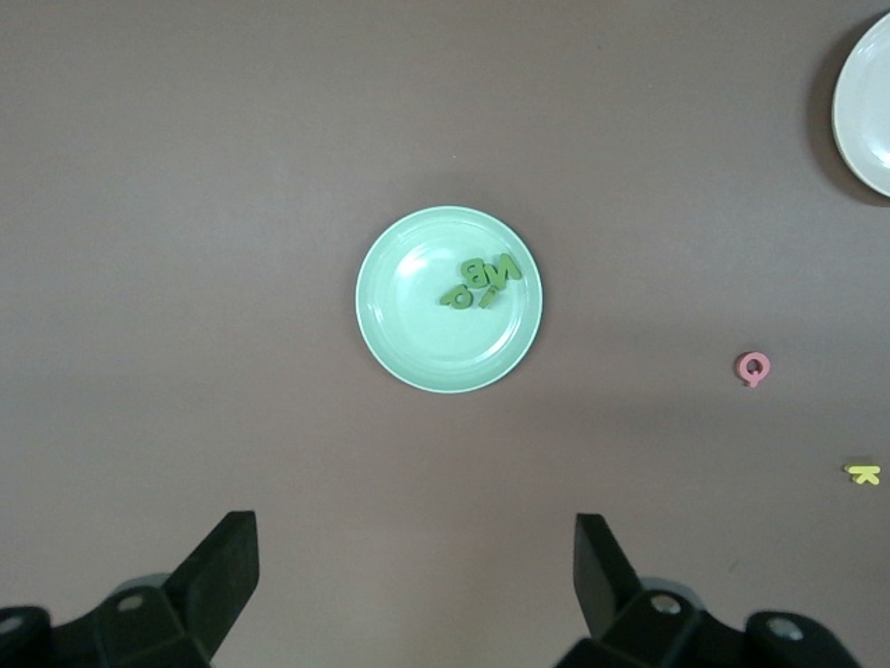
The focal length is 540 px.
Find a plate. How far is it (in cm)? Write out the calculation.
Location: (437, 347)
Endpoints: (449, 206), (449, 393)
Apparent size = 393 - 206 = 187 px
Physical size ≈ 20.0 cm
Depth = focal length × physical size / apparent size = 540 × 20.0 / 187 = 57.8 cm
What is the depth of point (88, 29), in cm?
57.9
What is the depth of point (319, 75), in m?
0.576
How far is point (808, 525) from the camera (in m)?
0.619
